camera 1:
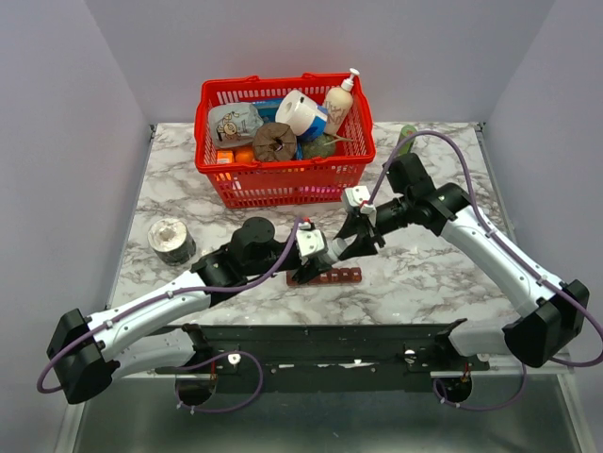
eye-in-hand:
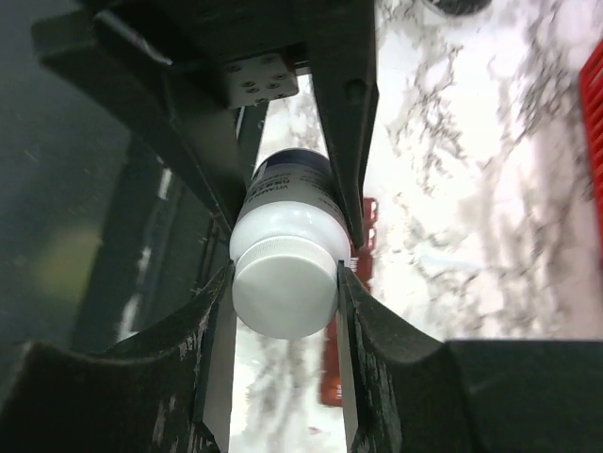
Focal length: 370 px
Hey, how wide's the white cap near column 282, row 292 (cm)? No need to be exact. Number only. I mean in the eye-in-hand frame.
4
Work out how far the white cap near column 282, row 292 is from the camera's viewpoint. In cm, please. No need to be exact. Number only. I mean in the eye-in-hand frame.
13
